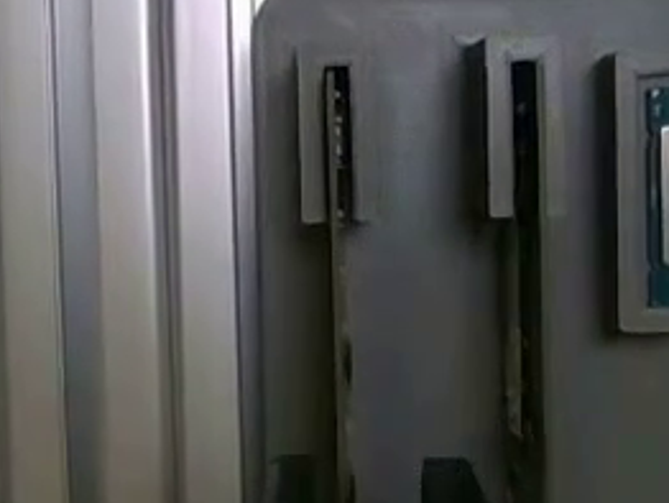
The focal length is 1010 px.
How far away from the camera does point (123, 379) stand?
227 millimetres

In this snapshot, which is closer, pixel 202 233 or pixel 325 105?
pixel 325 105

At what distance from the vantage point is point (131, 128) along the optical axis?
0.223m

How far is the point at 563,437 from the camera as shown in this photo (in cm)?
22.4

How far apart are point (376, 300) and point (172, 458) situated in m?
0.060

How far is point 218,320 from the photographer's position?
227mm

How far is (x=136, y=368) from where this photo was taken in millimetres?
227

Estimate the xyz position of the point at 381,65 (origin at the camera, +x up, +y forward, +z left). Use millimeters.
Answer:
(40, 216, -10)

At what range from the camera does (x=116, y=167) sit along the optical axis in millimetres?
223

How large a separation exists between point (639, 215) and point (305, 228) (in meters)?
0.070

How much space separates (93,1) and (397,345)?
0.334 ft

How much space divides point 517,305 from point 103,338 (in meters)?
0.092

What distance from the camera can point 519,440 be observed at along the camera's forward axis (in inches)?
8.46

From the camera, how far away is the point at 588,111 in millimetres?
217

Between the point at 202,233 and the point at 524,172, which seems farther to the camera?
the point at 202,233

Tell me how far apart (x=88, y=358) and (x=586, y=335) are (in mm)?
111

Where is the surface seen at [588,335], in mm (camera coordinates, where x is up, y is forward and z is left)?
(-18, 222, -55)

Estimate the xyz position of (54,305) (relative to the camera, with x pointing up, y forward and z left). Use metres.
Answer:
(-0.012, 0.225, 0.063)

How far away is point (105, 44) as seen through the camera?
22.1 centimetres

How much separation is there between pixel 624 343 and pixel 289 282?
0.242 feet

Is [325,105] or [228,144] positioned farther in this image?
[228,144]
